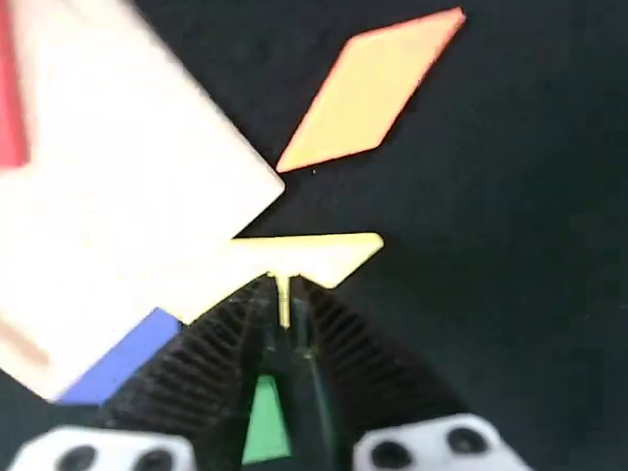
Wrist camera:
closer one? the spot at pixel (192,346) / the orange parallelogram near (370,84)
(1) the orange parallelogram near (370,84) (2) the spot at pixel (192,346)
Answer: (2) the spot at pixel (192,346)
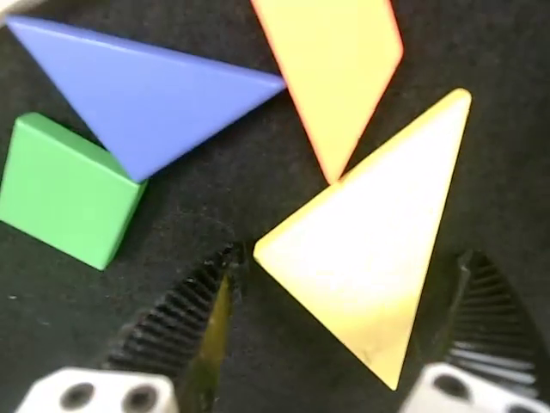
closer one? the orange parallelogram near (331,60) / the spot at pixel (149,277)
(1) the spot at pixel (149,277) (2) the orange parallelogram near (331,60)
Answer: (2) the orange parallelogram near (331,60)
